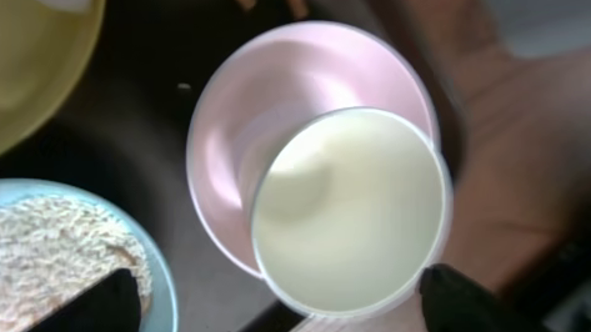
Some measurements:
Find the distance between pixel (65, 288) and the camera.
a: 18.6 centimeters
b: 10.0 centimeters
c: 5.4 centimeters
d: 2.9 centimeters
a
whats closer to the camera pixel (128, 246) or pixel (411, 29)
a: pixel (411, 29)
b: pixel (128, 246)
b
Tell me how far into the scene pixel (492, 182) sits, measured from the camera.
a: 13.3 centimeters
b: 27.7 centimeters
b
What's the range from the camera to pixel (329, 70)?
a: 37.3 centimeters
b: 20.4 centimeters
b
